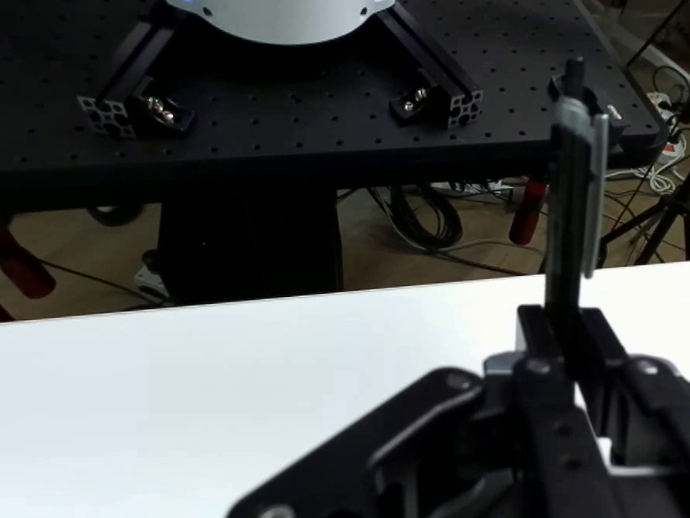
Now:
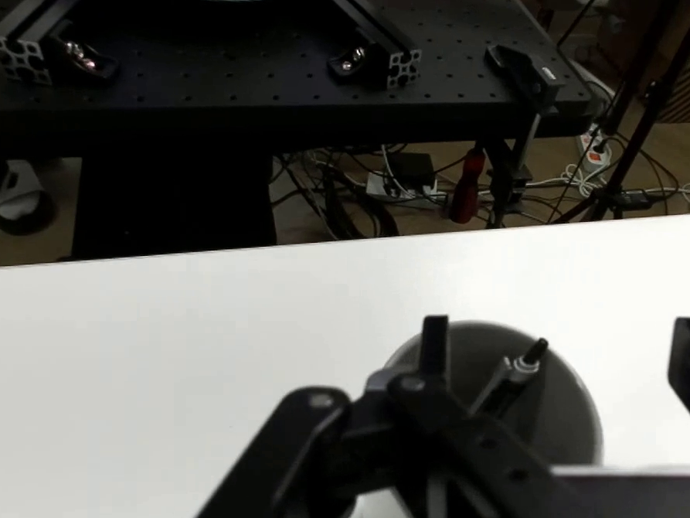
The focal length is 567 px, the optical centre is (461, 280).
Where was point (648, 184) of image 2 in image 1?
out of view
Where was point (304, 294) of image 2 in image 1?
[361, 345]
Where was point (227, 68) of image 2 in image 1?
[294, 112]
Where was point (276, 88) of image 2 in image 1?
[340, 132]
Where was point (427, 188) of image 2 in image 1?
[492, 183]
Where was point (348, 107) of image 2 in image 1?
[408, 151]
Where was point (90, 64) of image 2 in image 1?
[169, 116]
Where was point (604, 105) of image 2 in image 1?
[681, 92]
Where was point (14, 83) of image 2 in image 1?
[102, 137]
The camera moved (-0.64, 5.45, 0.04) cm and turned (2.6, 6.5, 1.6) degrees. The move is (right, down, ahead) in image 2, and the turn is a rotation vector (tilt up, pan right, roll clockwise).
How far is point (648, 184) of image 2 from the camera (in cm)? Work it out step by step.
Same point in image 1: out of view, so can't triangulate
Depth ≈ 186.8 cm
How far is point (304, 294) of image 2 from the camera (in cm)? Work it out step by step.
Same point in image 1: (361, 345)
Lens distortion: small
With the camera's turn undone = (361, 345) rotated by (-2.6, -6.5, -1.6) degrees = (294, 377)
Shift in y = 377 - 294 = 83 px
Pixels from centre = 377 - 280 = 97 px
Depth = (focal length * move down - pixels from centre * move ahead) / shift = (567 * 5.45 - 97 * 0.04) / 83 = (3090.15 - 3.88) / 83 = 3086.27 / 83 = 37.2 cm
